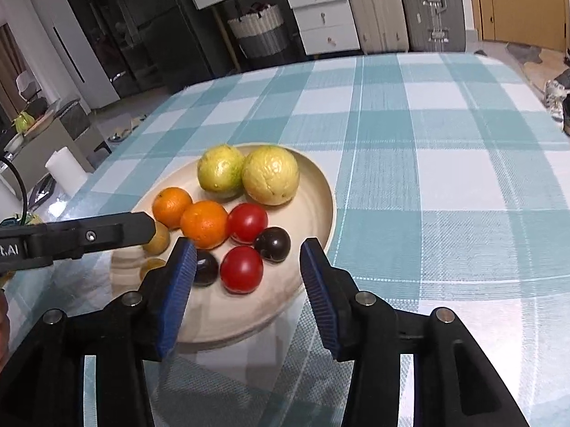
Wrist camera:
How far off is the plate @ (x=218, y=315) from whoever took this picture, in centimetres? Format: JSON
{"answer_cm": 17.6}
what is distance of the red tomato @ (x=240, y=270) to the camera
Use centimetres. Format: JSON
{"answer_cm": 17.2}
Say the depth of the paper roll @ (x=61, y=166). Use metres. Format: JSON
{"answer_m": 0.540}
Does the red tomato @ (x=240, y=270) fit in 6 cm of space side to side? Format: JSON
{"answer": true}
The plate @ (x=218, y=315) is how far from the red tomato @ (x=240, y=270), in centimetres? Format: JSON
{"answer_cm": 4.0}
